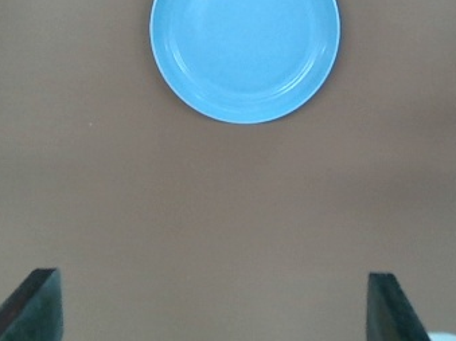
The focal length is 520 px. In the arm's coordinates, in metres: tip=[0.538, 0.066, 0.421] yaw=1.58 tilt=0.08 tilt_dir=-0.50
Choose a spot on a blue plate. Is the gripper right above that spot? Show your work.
Blue plate: pixel (245, 19)
Where the gripper would land: (254, 80)
Offset right in the image ≈ -0.009 m
Offset up in the image ≈ 0.067 m
Image right, in the arm's axes = (cos(yaw), sin(yaw)) = (cos(1.58), sin(1.58)) = (-0.009, 1.000)
Image up, in the arm's axes = (-sin(yaw), cos(yaw)) = (-1.000, -0.009)
Move = offset right × image right + offset up × image up = -0.009 × (-0.009, 1.000) + 0.067 × (-1.000, -0.009) = (-0.067, -0.010) m
Target = tip + move = (0.538, 0.066) + (-0.067, -0.010) = (0.471, 0.056) m
Length of the move = √((-0.067)² + (-0.010)²) = 0.068 m
Lined up (within 0.02 m)? 0.068 ≥ 0.02, so no
